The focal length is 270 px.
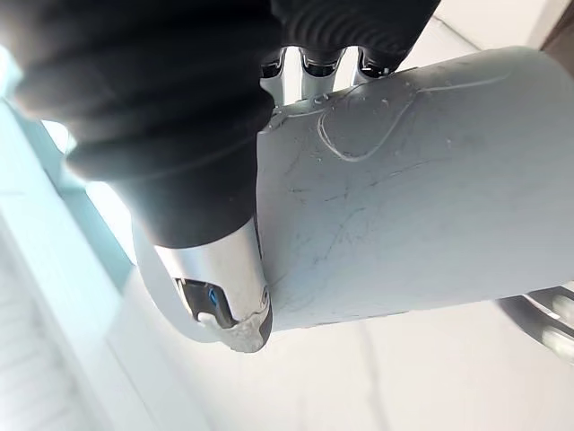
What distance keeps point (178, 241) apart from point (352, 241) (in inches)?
1.99

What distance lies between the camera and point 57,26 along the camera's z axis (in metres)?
0.035

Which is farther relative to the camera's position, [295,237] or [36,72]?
[295,237]

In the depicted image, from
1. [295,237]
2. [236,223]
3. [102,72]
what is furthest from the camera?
[295,237]

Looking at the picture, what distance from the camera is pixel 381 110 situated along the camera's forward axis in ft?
0.284

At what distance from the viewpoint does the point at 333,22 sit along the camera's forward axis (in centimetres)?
6.0

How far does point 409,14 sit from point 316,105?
0.036 metres

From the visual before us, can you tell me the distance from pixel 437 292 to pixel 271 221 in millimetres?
60

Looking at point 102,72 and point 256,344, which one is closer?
point 102,72

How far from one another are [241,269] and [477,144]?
7.7 cm

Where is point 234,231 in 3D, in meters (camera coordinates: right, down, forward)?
(-0.011, 0.001, 0.062)

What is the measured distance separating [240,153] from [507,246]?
0.086 metres

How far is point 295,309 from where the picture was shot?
0.298 ft

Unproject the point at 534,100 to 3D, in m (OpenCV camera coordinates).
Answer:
(0.075, -0.037, 0.078)

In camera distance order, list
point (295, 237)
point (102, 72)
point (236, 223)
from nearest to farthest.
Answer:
point (102, 72)
point (236, 223)
point (295, 237)

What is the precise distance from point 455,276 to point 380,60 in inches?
3.09

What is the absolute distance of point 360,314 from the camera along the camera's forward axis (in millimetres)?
96

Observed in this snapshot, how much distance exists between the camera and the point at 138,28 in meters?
0.036

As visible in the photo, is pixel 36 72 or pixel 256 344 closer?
pixel 36 72

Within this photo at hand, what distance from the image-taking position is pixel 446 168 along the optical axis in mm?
79

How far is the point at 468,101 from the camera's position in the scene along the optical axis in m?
0.081

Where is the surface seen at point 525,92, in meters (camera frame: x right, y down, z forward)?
(0.073, -0.039, 0.079)

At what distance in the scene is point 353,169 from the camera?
8.4 centimetres
